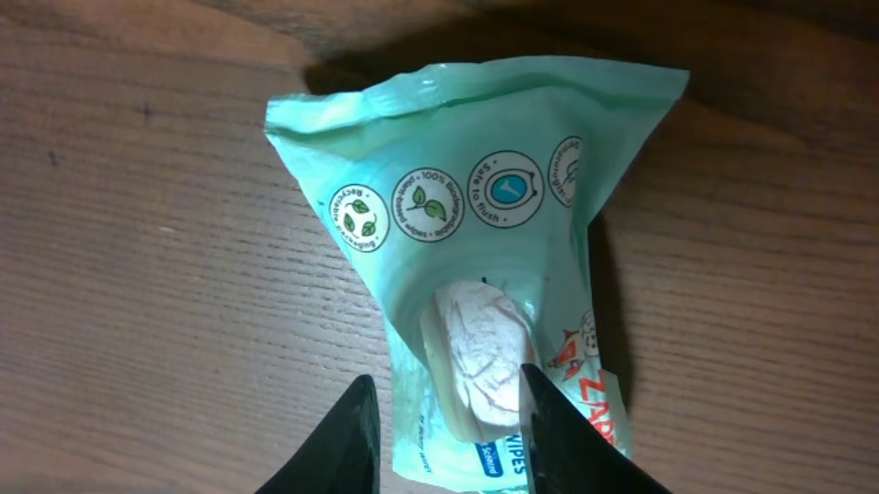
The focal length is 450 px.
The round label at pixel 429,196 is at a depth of nine centimetres.
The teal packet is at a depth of nine centimetres.
